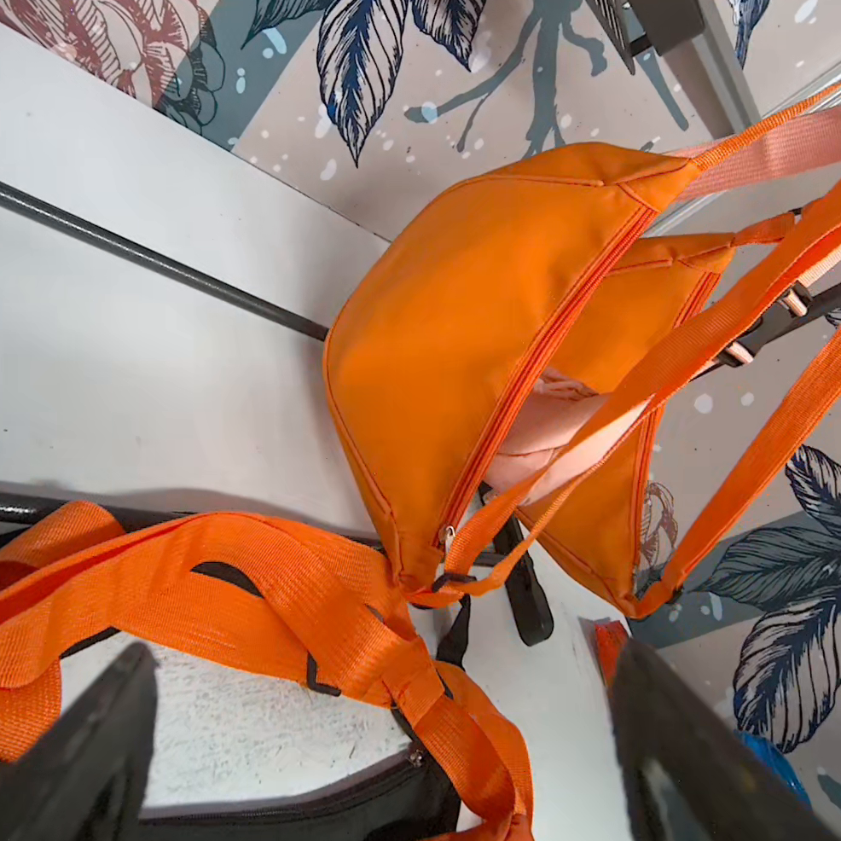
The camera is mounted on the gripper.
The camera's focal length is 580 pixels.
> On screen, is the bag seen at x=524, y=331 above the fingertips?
yes
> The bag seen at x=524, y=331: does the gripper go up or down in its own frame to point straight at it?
down
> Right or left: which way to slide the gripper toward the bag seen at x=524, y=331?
right
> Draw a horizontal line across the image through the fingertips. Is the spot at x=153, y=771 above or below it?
below
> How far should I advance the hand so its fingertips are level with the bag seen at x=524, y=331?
about 10.2 inches
